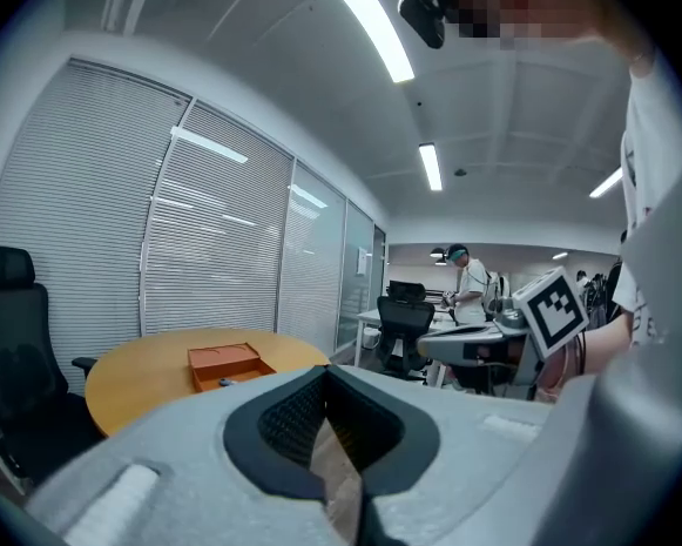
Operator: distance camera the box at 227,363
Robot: About 1.6 ft
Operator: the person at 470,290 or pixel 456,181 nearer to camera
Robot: The person at 470,290
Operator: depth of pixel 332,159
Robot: About 7.4 ft
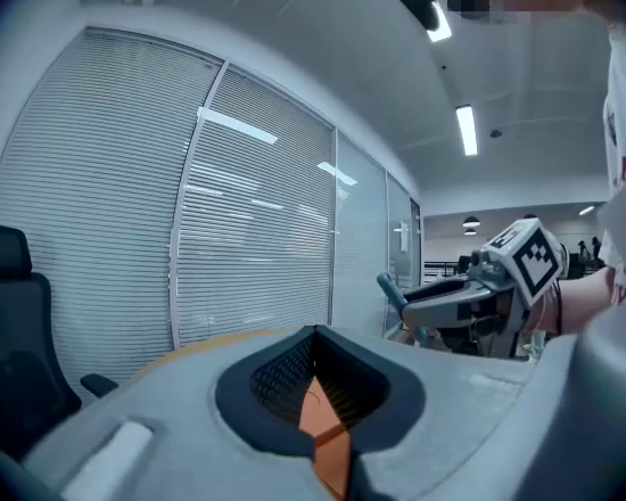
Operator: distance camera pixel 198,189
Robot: About 2.4 ft
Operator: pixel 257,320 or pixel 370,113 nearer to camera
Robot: Pixel 257,320
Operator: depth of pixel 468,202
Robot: About 9.4 ft
